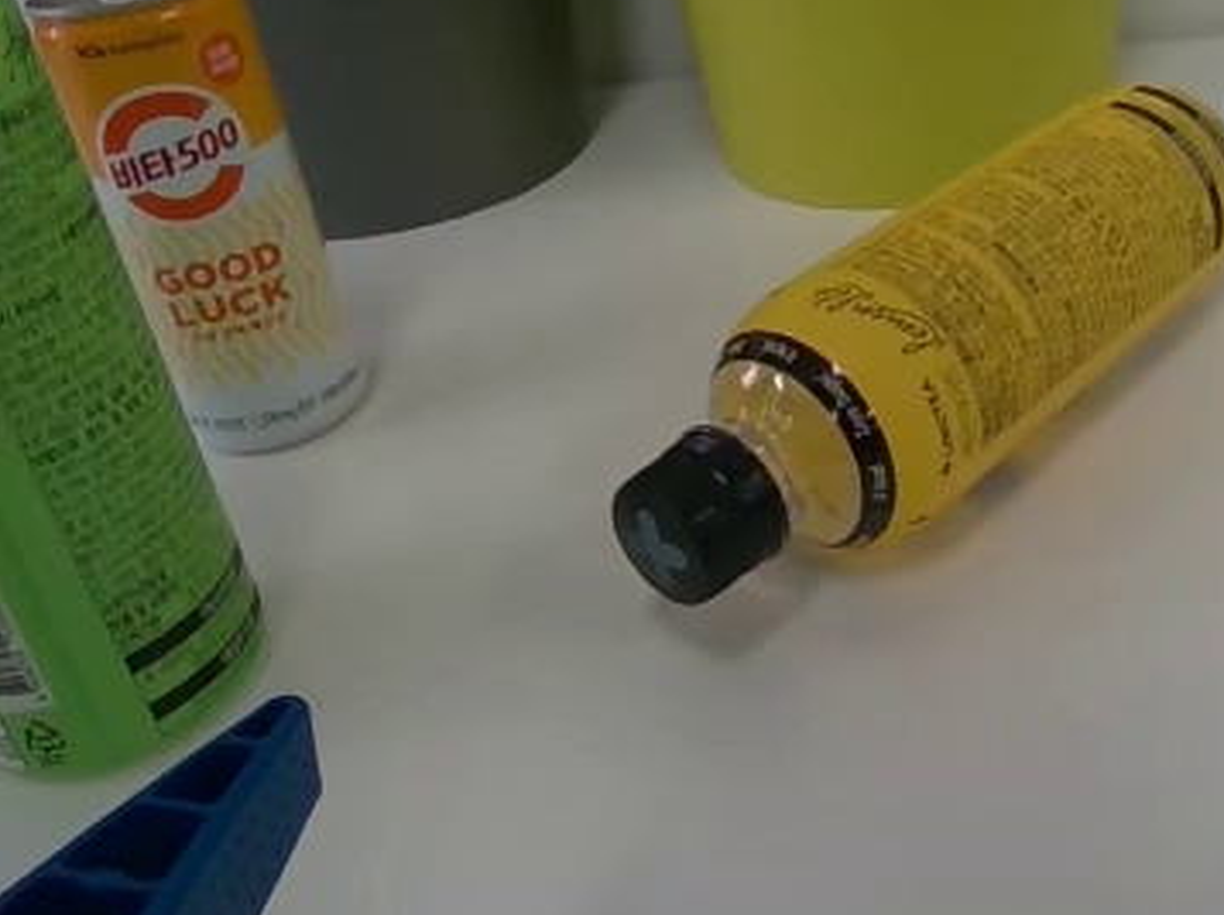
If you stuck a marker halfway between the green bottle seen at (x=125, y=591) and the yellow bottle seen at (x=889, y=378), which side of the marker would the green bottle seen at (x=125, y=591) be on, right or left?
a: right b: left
b

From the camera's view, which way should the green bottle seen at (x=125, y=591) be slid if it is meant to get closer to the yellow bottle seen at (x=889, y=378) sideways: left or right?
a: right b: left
a

